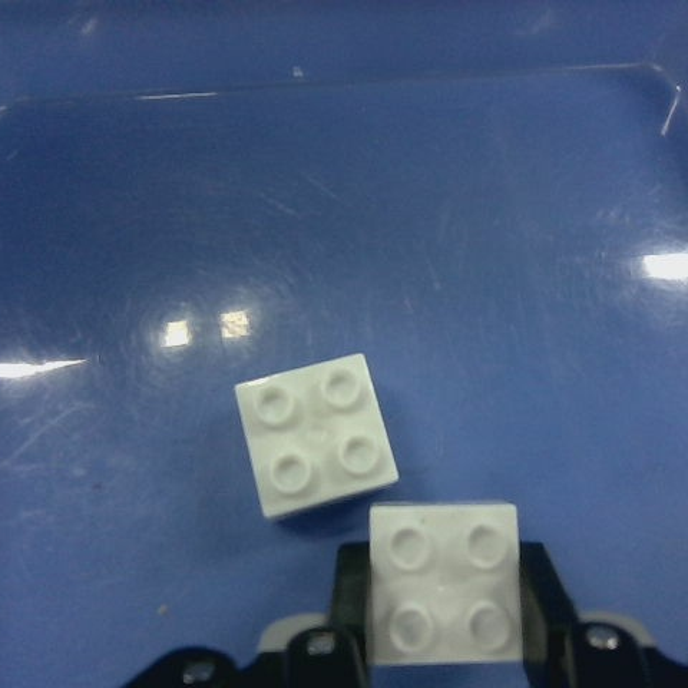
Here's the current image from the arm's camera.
Tap the loose block at pixel [316, 433] on its side nearest the held block at pixel [445, 584]. Does it scoot right or left as the camera sees it?
Answer:
left
Scanning the photo from the right edge inward, does the loose block at pixel [316, 433] show up earlier than the held block at pixel [445, 584]?
Answer:
no
